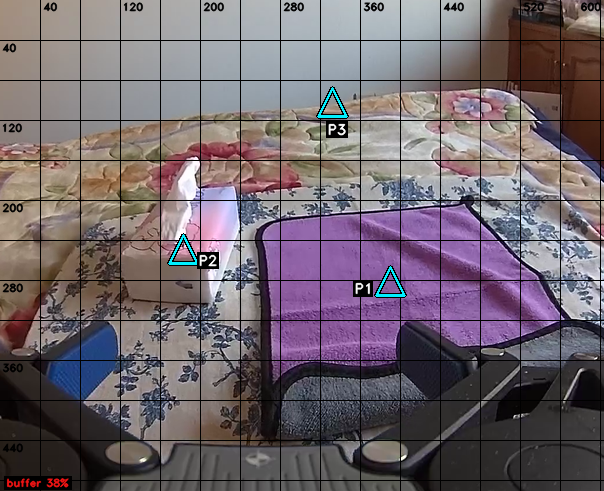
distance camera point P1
41.3 centimetres
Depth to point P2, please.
38.2 centimetres
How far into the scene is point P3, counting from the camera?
169.9 centimetres
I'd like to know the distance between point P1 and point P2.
19.7 centimetres
